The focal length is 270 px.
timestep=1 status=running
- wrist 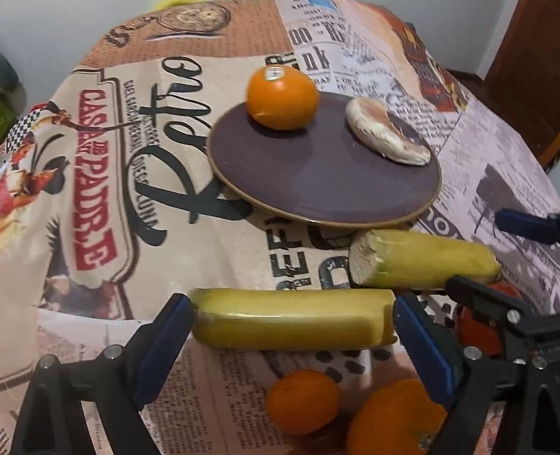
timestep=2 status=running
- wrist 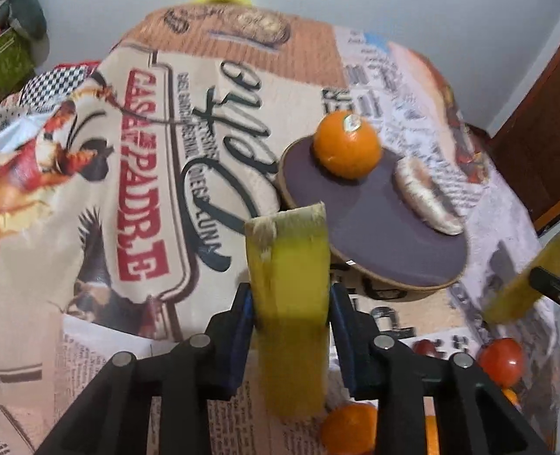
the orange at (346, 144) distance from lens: 8.4 inches
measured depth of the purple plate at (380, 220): 9.0 inches
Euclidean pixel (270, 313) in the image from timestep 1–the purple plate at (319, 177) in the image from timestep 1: 4.5 inches
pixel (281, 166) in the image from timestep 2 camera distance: 8.5 inches
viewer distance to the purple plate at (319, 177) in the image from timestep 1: 7.9 inches
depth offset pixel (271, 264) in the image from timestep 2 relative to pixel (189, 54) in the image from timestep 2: -7.3 inches
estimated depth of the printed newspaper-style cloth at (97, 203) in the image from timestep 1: 7.5 inches
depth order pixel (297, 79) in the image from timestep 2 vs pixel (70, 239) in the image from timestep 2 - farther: pixel (297, 79) in the image from timestep 2
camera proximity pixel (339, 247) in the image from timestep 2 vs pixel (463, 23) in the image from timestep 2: pixel (339, 247) in the image from timestep 2
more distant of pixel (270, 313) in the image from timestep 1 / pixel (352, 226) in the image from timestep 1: pixel (352, 226) in the image from timestep 1
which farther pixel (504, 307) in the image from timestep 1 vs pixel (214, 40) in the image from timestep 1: pixel (214, 40) in the image from timestep 1
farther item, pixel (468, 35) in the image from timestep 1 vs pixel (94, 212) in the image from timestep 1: pixel (468, 35) in the image from timestep 1
